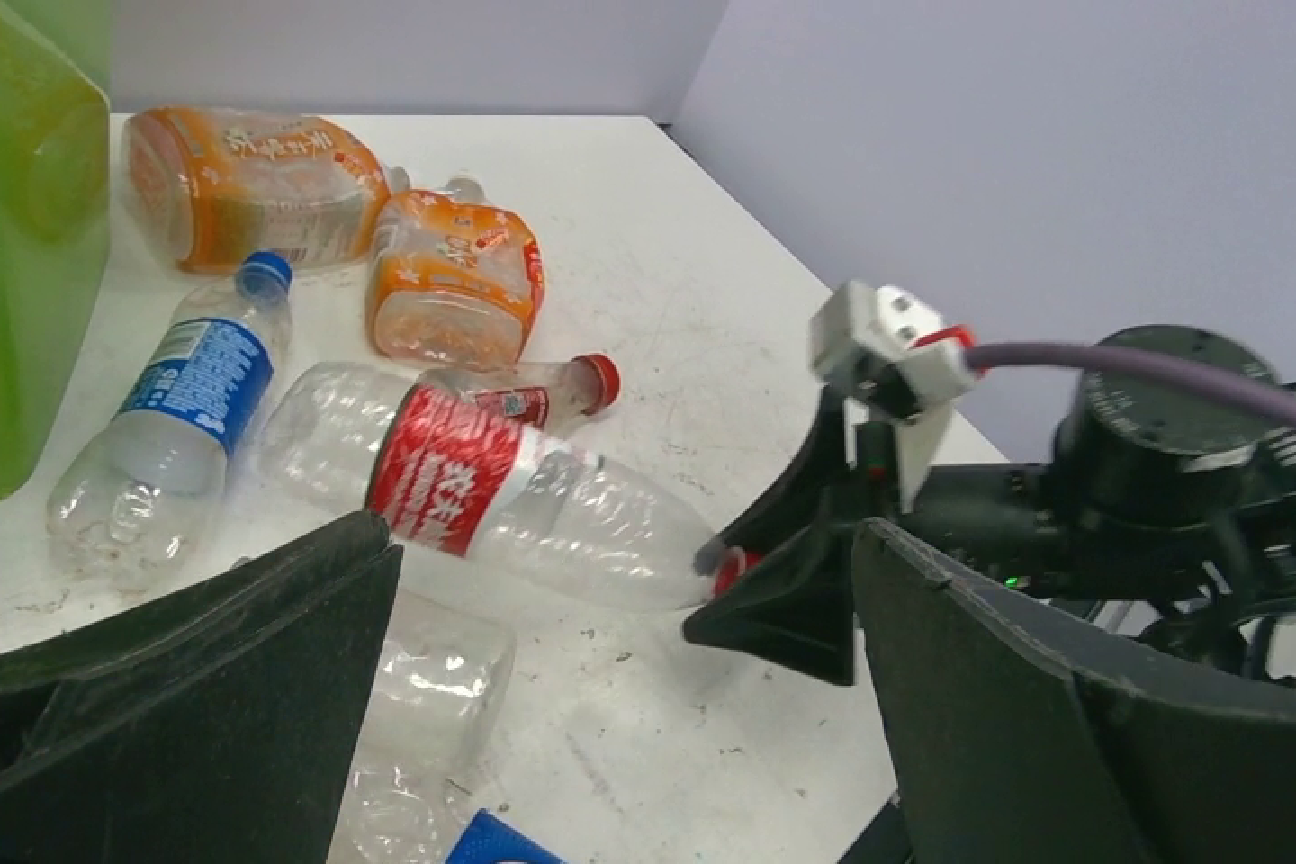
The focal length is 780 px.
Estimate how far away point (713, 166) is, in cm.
98.9
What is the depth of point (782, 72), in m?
0.892
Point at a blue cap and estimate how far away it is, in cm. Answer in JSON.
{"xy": [265, 261], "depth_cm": 48.6}
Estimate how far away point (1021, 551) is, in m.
0.299
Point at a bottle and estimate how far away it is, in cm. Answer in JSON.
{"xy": [137, 490], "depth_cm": 35.8}
